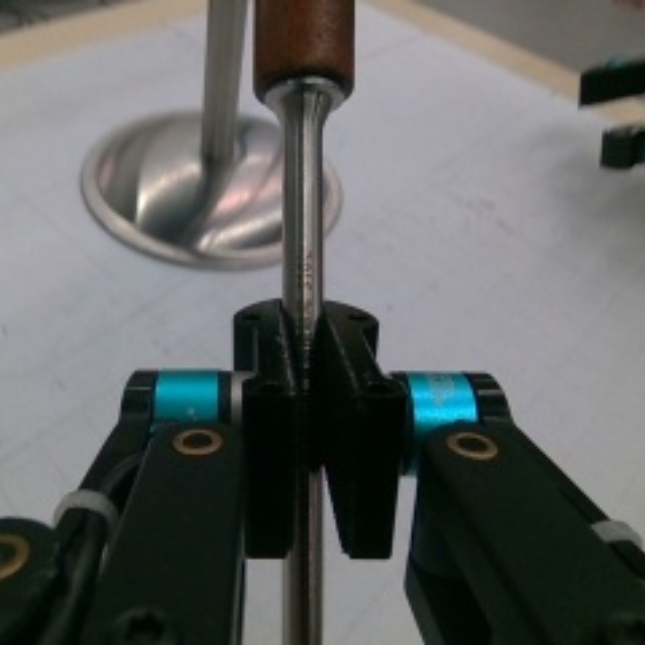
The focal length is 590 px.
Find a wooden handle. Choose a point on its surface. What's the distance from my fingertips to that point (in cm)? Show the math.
Where the fingertips would meet: pixel (294, 361), depth ~ 11.4 cm
Wooden handle: pixel (305, 28), depth ~ 10.3 cm
Ahead = object depth - fingertip depth = 10.3 - 11.4 = -1.1 cm
Right of the fingertips ~ 0.1 cm
Down from the fingertips ~ -6.0 cm
Distance = sqrt(ahead**2 + right**2 + down**2) = sqrt((-1.1)**2 + 0.1**2 + (-6.0)**2) = 6.1 cm
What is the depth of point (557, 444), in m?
0.247
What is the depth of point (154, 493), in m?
0.062
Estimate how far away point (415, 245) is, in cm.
32.2
